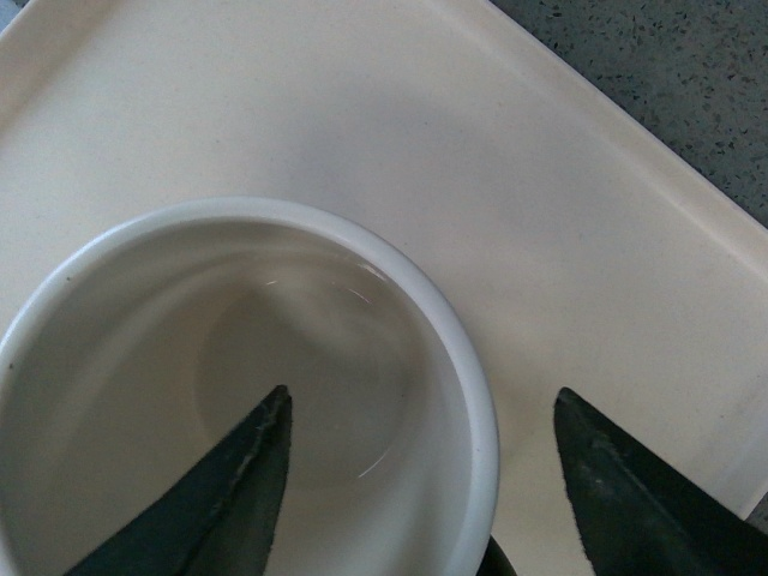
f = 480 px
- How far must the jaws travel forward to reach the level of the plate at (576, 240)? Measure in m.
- 0.088 meters along the approach axis.
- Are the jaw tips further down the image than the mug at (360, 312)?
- Yes.
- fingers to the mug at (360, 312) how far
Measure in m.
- It measures 0.074 meters.
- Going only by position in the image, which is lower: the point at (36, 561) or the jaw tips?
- In the image, the point at (36, 561) appears lower than the jaw tips.
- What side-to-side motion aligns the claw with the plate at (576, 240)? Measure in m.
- 0.063 meters right, more or less.
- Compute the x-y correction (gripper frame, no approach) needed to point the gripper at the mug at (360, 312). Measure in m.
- Go 0.017 meters left and 0.022 meters down.
